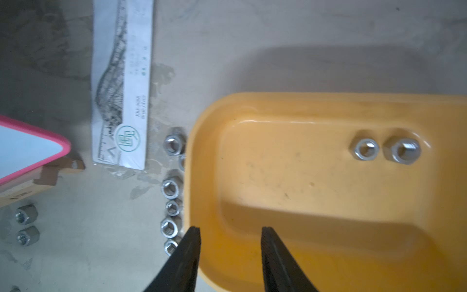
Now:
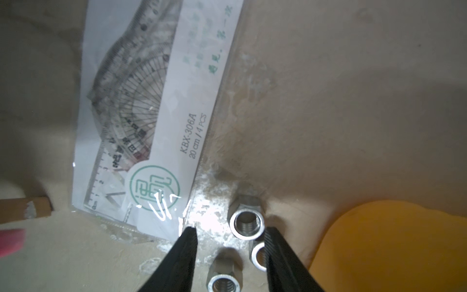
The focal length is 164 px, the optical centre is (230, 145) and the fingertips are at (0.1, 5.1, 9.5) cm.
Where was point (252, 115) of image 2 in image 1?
[167, 91]
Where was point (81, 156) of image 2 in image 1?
[94, 132]
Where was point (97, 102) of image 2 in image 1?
[98, 102]
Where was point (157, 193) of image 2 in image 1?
[129, 140]
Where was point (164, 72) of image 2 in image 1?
[123, 80]
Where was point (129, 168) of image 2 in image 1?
[114, 130]
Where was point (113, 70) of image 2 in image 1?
[103, 86]
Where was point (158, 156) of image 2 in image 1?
[126, 120]
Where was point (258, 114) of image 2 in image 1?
[170, 90]
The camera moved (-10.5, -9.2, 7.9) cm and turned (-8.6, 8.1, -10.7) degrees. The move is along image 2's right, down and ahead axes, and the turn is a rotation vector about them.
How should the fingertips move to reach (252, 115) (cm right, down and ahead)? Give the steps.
In image 1: (167, 91)
Lens distortion: small
Corrected for the turn = (167, 91) rotated by (8.6, -8.1, 10.7) degrees = (148, 42)
Shift in x = 148 - 252 = -104 px
Pixels from centre = 148 - 230 = -82 px
Depth = (focal length * move right - pixels from centre * move ahead) / shift = (164 * (-10.5) - (-82) * 7.9) / (-104) = (-1722 - (-647.8)) / (-104) = -1074.2 / (-104) = 10.3 cm
Right of the camera ≈ 1.3 cm
Down from the camera ≈ -1.7 cm
From the fingertips = (right, down, depth) - fingertips = (1.3, -1.7, 10.3) - (0.1, 5.1, 9.5) = (1.2, -6.8, 0.8) cm
Between the fingers? no
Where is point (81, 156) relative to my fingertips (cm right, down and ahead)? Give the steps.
In image 1: (94, 132)
Lens distortion: small
Corrected for the turn = (94, 132) rotated by (8.6, -8.1, 10.7) degrees = (51, 70)
Shift in y = 70 - 156 = -86 px
Pixels from centre = 70 - 145 = -75 px
Depth = (focal length * move down - pixels from centre * move ahead) / shift = (164 * (-9.2) - (-75) * 7.9) / (-86) = (-1508.8 - (-592.5)) / (-86) = -916.3 / (-86) = 10.7 cm
Right of the camera = (x - centre x) * depth / focal length = (81 - 230) * 10.7 / 164 = -9.7 cm
Down from the camera = (y - centre y) * depth / focal length = (156 - 145) * 10.7 / 164 = 0.7 cm
From the fingertips = (right, down, depth) - fingertips = (-9.7, 0.7, 10.7) - (0.1, 5.1, 9.5) = (-9.8, -4.4, 1.2) cm
Between the fingers? no
